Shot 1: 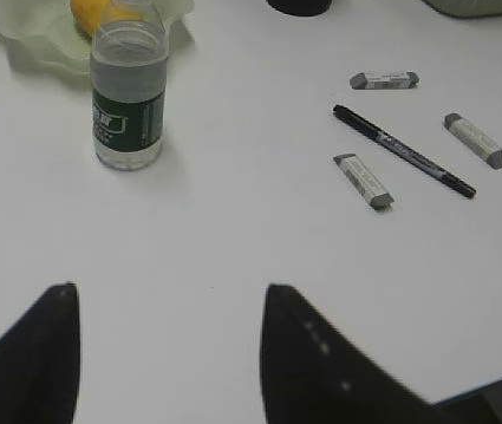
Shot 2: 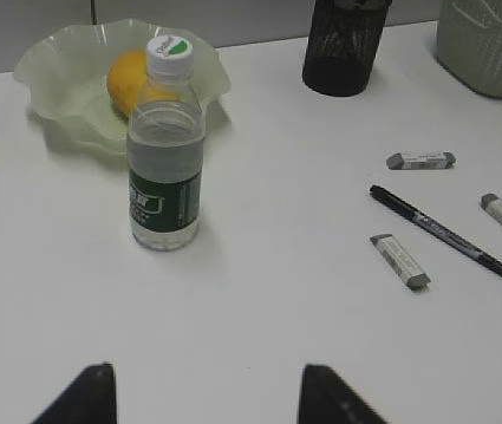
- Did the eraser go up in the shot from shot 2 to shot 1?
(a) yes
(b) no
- a
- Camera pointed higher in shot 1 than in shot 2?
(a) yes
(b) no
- b
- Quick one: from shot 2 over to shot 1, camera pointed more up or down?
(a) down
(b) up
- a
